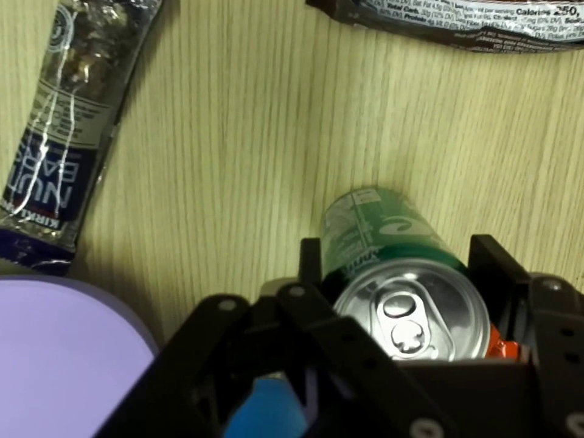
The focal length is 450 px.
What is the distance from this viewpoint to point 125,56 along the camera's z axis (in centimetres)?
20.9

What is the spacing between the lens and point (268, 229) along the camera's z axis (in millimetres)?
246

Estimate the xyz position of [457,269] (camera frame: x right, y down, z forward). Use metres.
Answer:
(0.053, 0.016, 0.139)

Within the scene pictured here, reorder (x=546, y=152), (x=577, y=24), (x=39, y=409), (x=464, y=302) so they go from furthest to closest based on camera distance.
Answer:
(x=39, y=409)
(x=546, y=152)
(x=577, y=24)
(x=464, y=302)

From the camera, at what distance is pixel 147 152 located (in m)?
0.23

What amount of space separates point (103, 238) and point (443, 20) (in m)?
0.20

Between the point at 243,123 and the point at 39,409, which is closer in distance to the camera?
the point at 243,123

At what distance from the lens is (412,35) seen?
200 millimetres

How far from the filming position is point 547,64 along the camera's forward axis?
219 millimetres

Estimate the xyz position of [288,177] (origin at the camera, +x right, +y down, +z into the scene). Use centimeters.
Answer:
(-0.2, -2.2, 23.7)

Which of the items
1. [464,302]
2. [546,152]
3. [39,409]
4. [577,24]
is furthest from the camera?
[39,409]

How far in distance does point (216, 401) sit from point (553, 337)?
0.07 metres

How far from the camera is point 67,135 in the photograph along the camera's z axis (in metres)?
0.22

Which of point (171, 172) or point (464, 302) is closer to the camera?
point (464, 302)

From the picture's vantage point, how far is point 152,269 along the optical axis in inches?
9.99

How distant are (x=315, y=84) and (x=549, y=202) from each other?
0.471 ft

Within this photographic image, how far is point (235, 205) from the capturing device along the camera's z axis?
0.24m

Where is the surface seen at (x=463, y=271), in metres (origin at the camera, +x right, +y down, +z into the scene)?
(0.055, 0.017, 0.141)

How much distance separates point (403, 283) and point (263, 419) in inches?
5.03

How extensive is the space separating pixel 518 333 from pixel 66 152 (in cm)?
20.6

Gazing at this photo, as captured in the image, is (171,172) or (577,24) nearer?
(577,24)

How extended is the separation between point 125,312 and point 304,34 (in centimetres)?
17.2

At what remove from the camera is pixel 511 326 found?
13.2 centimetres
